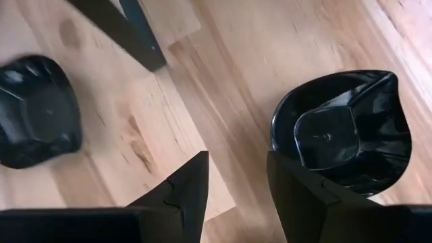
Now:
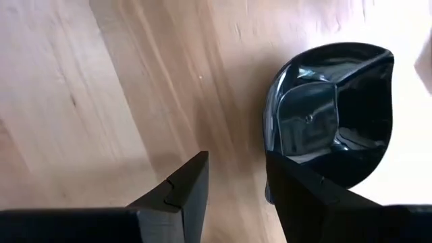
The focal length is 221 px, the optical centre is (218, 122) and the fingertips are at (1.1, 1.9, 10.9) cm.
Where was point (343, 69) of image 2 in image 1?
[351, 93]
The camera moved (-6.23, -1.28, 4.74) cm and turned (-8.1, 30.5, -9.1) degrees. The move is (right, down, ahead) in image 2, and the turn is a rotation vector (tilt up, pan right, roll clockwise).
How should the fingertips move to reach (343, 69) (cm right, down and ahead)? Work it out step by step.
Match in image 1: (351, 93)
Lens distortion: small
Corrected for the turn = (351, 93) rotated by (8.1, -30.5, 9.1) degrees = (226, 77)
Shift in x = 226 - 343 = -117 px
Pixels from centre = 226 - 218 = 8 px
Depth = (focal length × move right - pixels from centre × move ahead) / shift = (221 × (-6.23) - 8 × 4.74) / (-117) = (-1376.83 - 37.92) / (-117) = -1414.75 / (-117) = 12.1 cm
Right of the camera = (x - centre x) × depth / focal length = (343 - 218) × 12.1 / 221 = 6.8 cm
Down from the camera = (y - centre y) × depth / focal length = (69 - 122) × 12.1 / 221 = -2.9 cm
Offset = (right, down, depth) - fingertips = (6.8, -2.9, 12.1) - (1.1, 1.9, 10.9) = (5.7, -4.8, 1.2) cm
Would closing now pinch that exact spot? no
